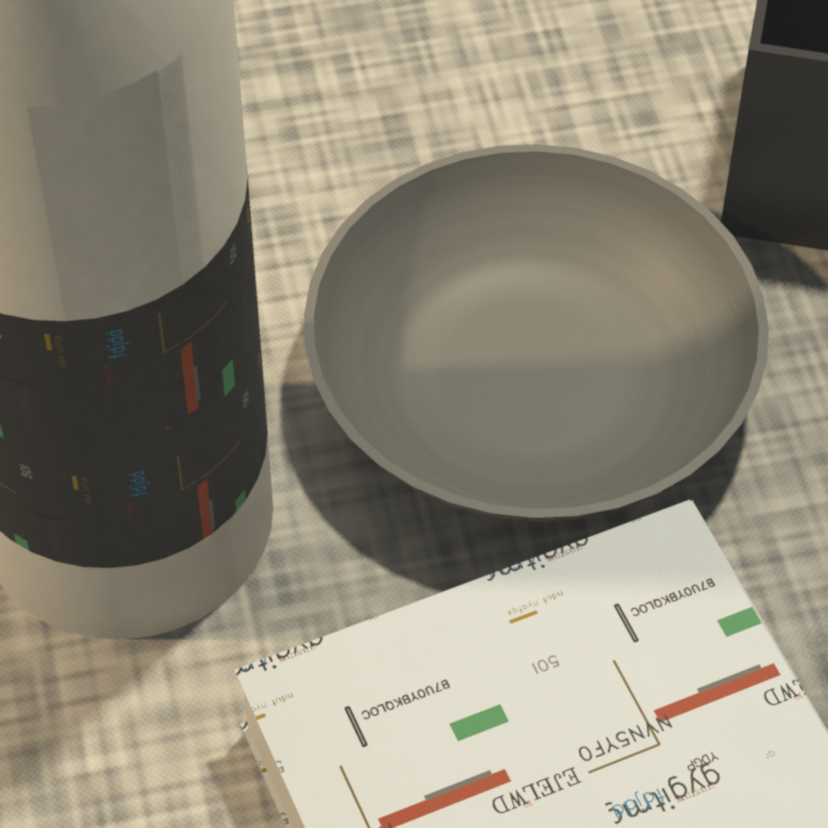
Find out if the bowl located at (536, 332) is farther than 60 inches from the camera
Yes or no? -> no
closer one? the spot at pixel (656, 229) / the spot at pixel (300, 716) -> spot at pixel (300, 716)
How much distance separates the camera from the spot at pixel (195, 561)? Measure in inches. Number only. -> 28.7
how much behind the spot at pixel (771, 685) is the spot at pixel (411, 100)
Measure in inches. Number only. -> 6.5
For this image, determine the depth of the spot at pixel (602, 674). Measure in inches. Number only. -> 27.9
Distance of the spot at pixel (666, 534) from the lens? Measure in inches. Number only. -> 28.9
